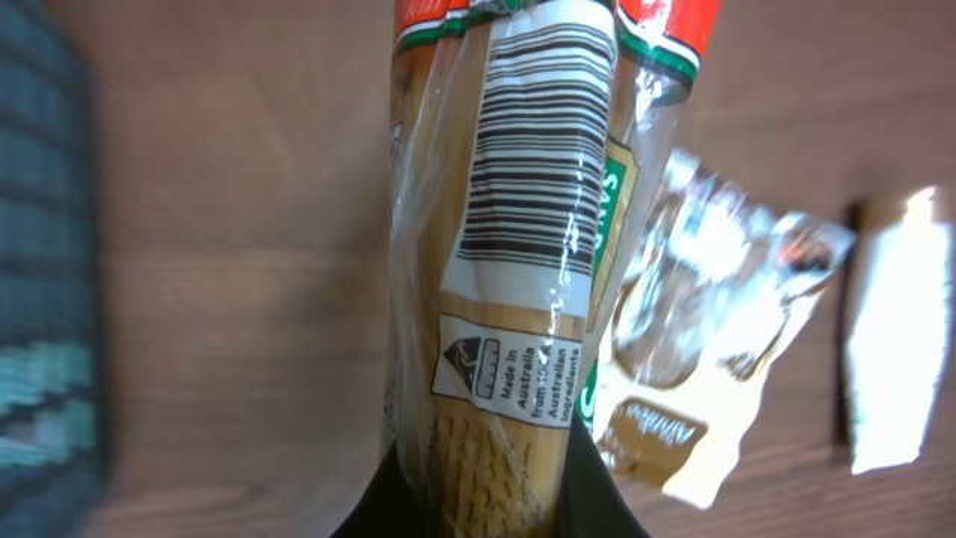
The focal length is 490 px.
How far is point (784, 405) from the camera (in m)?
0.384
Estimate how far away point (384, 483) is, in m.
0.066
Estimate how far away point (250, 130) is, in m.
0.348
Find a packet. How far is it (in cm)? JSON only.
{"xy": [732, 268], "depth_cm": 35.3}
